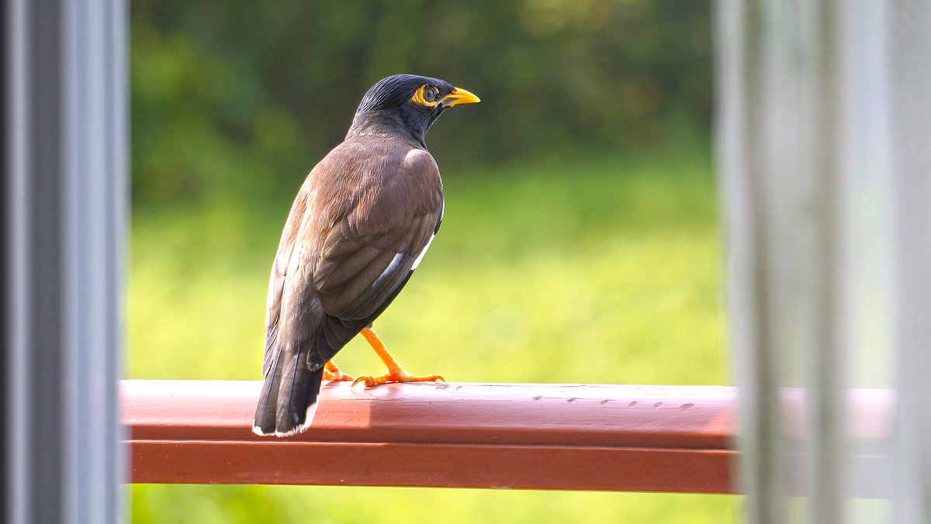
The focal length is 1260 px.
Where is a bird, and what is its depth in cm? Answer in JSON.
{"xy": [353, 247], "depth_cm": 67.0}
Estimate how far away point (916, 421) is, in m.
0.484
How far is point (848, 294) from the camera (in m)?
0.492
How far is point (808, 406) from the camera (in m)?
0.493
